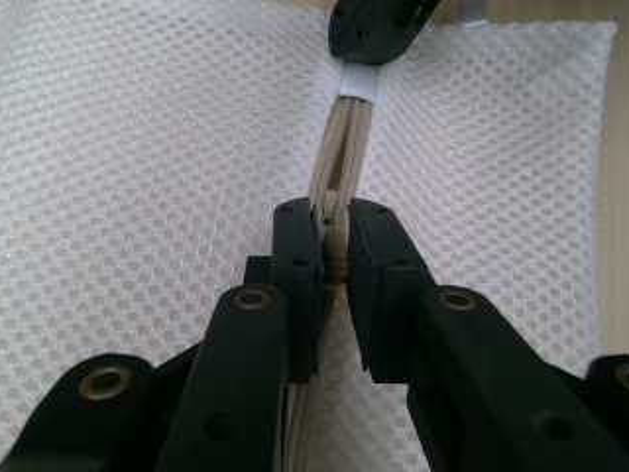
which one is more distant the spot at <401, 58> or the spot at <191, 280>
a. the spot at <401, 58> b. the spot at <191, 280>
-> a
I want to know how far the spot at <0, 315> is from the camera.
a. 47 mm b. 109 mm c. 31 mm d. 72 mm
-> b
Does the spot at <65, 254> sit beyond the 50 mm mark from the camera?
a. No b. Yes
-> b
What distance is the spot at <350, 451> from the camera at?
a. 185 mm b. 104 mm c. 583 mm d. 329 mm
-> b
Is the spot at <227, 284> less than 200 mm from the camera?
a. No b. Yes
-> b
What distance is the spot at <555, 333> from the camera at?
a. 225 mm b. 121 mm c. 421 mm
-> b
